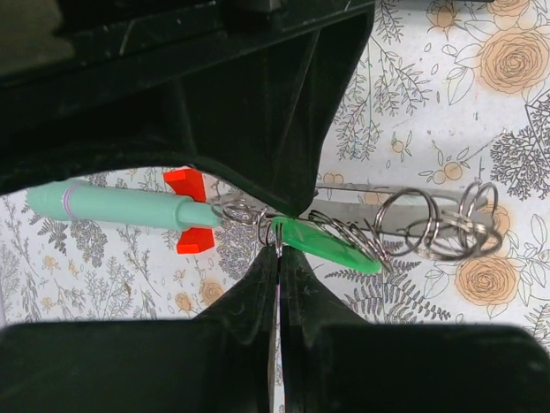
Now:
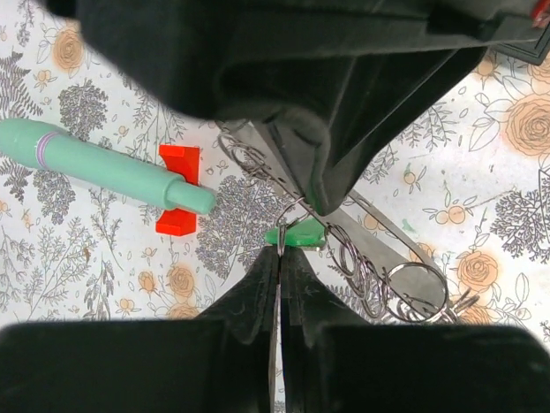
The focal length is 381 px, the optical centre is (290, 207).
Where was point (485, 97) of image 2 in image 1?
[452, 48]
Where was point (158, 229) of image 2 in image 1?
[180, 250]
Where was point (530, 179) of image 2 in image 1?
[518, 117]
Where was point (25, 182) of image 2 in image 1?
[64, 235]
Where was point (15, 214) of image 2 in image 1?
[62, 266]
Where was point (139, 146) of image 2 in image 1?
[149, 179]
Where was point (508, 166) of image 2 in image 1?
[493, 110]
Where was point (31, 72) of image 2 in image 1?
hidden
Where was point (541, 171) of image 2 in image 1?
[528, 105]
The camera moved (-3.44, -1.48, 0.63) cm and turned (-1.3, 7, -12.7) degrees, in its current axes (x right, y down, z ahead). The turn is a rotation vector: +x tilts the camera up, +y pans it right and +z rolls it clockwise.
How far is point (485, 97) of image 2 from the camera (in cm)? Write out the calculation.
Match in image 1: (452, 48)
Lens distortion: small
With the camera's turn undone = (452, 48) rotated by (1.3, -7, 12.7) degrees = (431, 79)
Disparity in x = 431 - 485 = -54 px
Pixels from centre = 431 - 290 = 141 px
Depth = (focal length * move right - pixels from centre * move ahead) / disparity = (381 * (-3.44) - 141 * 0.63) / (-54) = (-1310.64 - 88.83) / (-54) = -1399.47 / (-54) = 25.9 cm
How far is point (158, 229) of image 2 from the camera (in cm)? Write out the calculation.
Match in image 1: (180, 250)
Lens distortion: small
With the camera's turn undone = (180, 250) rotated by (1.3, -7, 12.7) degrees = (122, 211)
Disparity in x = 122 - 158 = -36 px
Pixels from centre = 122 - 290 = -168 px
Depth = (focal length * move right - pixels from centre * move ahead) / disparity = (381 * (-3.44) - (-168) * 0.63) / (-36) = (-1310.64 - (-105.84)) / (-36) = -1204.8 / (-36) = 33.5 cm
